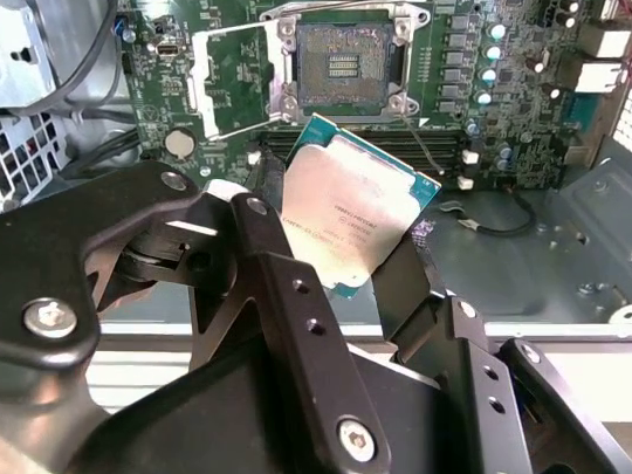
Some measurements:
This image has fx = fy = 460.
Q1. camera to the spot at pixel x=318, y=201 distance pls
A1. ~142 mm

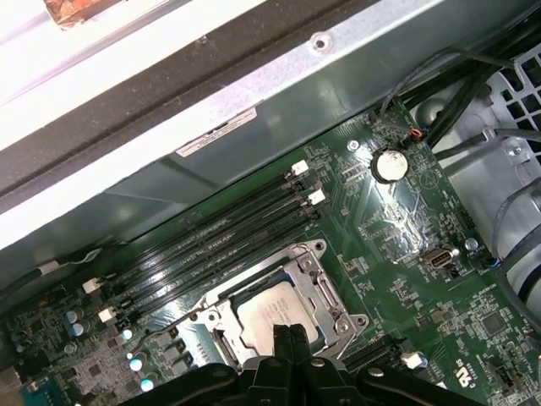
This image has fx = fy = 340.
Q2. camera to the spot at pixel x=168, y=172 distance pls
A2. ~126 mm

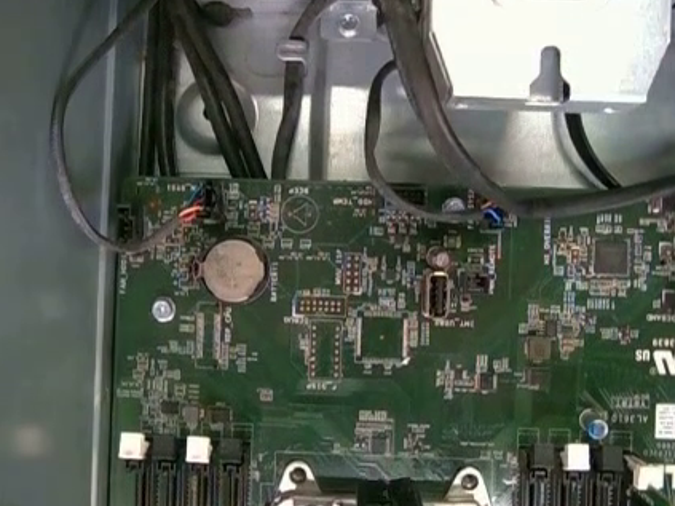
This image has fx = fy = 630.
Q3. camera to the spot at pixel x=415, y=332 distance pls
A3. ~207 mm

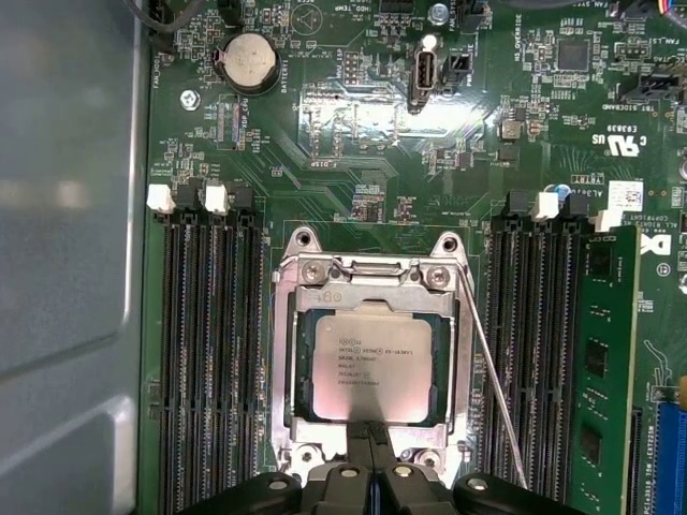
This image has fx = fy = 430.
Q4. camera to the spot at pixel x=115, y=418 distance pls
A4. ~159 mm

